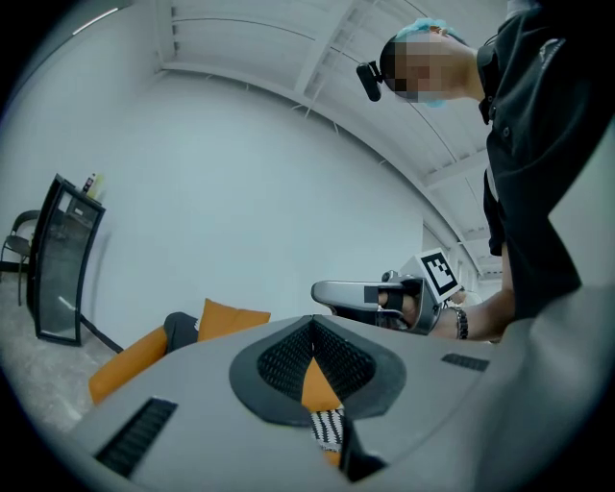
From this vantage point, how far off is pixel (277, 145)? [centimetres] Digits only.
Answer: 111.7
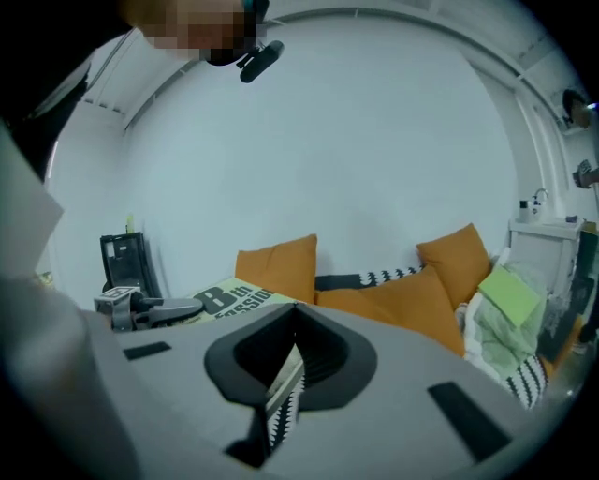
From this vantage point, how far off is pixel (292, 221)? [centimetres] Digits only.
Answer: 72.5
